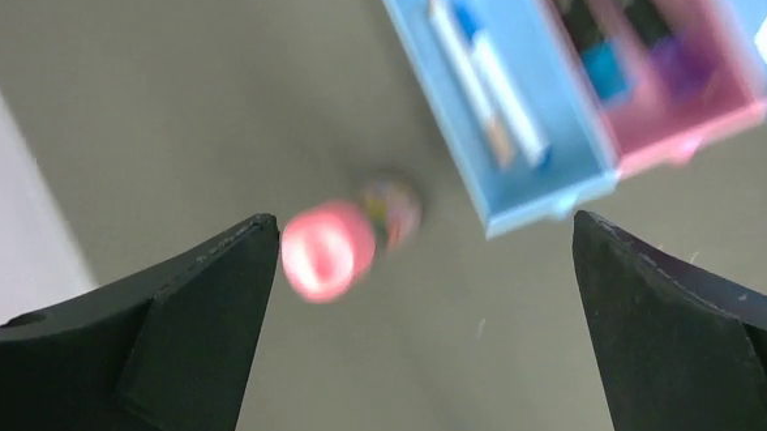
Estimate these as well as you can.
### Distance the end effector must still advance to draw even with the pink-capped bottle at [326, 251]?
4.6 cm.

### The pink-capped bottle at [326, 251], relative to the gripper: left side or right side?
Left.

